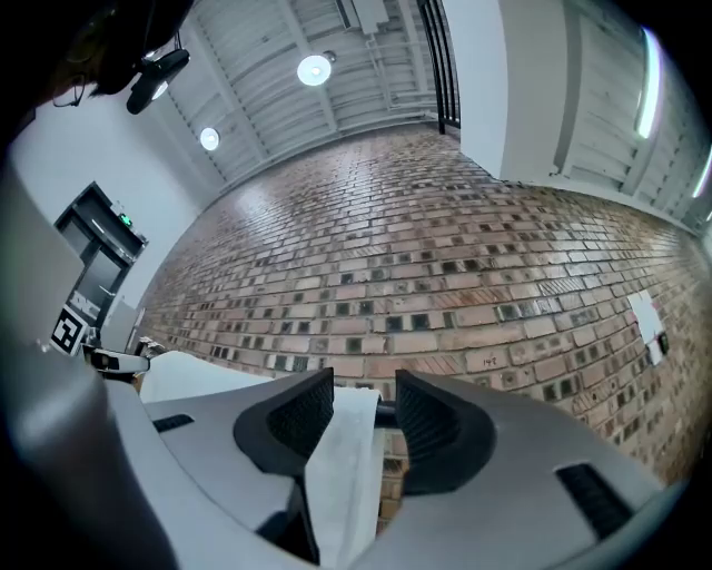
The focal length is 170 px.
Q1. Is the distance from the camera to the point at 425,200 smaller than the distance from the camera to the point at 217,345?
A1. No

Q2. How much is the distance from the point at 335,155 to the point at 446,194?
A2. Looks like 69.5 inches.

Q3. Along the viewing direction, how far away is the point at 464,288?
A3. Close to 18.2 inches.

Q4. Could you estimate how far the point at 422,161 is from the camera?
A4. It's roughly 41.3 inches from the lens.

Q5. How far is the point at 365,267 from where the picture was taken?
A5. About 23.9 inches.

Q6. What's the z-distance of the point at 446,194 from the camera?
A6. The point at 446,194 sits about 29.2 inches away.

